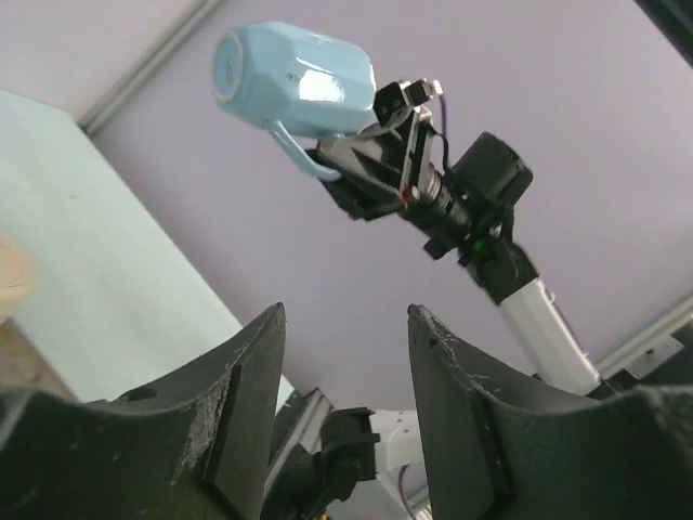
What's the depth to the surface at [33, 124]? In meters, please. Digits only.

0.703

Find the depth of the surface at [362, 381]. In meters, please. Digits only.

0.866

does the camera sit more than 0.2 m from the surface at [341, 96]

yes

How much distance separates the camera from the surface at [665, 163]? In meters, please. Digits only.

0.765

What's the depth of the surface at [255, 491] in this frame? In meters, please. Digits only.

0.104

Depth of the surface at [531, 291] from the viewer? In meters, please. Digits only.

0.454

From this vantage point, how far off is the surface at [620, 98]? In meters, please. Digits only.

0.763

